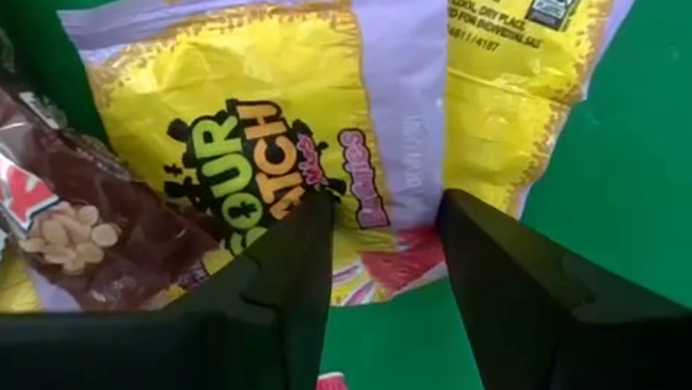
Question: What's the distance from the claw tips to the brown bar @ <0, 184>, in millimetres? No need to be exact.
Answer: It's 77mm.

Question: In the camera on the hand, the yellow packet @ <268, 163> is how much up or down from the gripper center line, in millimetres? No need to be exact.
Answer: Move 18mm up.

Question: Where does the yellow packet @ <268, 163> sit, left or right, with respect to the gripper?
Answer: My answer: left.

